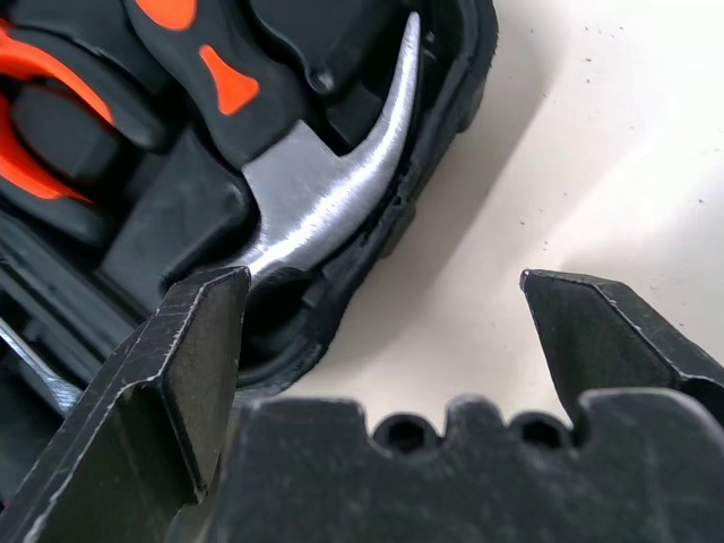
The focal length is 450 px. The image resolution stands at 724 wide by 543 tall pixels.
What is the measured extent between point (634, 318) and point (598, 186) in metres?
0.06

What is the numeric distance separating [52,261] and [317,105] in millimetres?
95

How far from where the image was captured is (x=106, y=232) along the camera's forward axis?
0.450 feet

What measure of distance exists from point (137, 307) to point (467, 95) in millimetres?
111

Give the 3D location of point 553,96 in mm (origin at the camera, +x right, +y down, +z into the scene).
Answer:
(55, -48, 125)

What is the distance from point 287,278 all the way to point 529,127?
8.0 centimetres

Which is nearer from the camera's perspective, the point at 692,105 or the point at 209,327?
the point at 209,327

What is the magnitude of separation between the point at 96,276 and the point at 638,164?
15.8 centimetres

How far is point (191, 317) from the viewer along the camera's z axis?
70 mm

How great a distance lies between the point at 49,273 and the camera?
136 mm

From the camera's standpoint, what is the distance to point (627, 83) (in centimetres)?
12.1

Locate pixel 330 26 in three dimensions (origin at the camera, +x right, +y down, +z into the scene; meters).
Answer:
(-0.007, -0.064, 0.117)

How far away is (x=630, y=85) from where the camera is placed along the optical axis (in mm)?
121

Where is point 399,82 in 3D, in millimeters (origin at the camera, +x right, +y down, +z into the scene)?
(12, -49, 118)

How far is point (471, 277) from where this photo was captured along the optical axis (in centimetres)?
12.5

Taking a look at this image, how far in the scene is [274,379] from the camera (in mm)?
122

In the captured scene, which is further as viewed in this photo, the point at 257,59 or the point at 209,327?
the point at 257,59

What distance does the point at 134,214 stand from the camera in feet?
0.44

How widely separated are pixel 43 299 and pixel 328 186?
96mm

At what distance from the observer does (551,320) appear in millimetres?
94
